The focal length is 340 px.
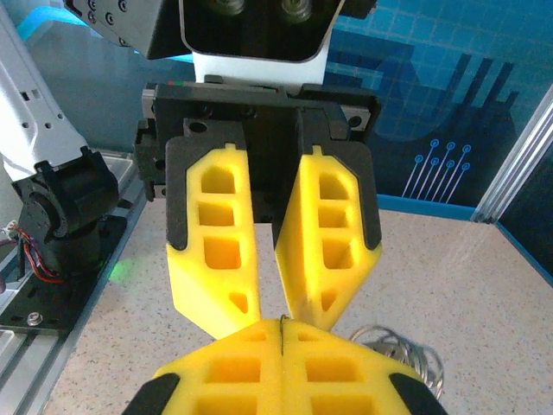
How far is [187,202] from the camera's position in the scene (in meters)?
0.102

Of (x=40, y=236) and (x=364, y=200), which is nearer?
(x=364, y=200)

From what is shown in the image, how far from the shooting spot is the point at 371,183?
11.9 cm

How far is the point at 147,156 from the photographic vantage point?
13.7 centimetres

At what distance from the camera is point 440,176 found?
0.750m

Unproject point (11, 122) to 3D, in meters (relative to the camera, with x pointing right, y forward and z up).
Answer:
(-0.236, 0.296, 0.078)

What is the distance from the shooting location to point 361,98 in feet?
0.477

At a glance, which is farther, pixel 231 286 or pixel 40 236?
pixel 40 236

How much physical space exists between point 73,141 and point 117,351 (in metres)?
0.220

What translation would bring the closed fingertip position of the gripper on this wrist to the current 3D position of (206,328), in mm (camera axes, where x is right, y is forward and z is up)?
(-22, 6, 0)

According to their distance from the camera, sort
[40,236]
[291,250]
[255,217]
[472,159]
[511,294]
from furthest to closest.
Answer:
[472,159]
[511,294]
[40,236]
[255,217]
[291,250]

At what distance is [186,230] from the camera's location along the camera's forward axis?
0.321ft

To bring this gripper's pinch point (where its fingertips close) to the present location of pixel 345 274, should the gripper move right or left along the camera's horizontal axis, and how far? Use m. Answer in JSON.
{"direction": "right", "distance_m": 0.019}

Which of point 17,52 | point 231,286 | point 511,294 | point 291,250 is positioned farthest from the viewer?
point 511,294

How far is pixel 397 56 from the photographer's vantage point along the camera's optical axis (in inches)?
23.78

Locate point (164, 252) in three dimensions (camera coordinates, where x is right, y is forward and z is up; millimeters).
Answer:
(-160, 477, -58)

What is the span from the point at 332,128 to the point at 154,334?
33.4 centimetres

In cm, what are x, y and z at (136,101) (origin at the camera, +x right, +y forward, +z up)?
(-26.4, 62.6, 20.4)

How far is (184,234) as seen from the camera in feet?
0.319

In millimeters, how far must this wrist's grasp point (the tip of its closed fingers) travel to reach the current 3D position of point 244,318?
12

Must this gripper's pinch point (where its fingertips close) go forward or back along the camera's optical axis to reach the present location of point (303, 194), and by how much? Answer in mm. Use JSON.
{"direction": "forward", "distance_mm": 20}

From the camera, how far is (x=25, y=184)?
32.5 centimetres

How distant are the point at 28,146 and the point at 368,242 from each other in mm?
332

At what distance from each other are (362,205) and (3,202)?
0.580m

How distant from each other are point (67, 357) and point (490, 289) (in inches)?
23.40

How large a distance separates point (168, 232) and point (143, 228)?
446 millimetres
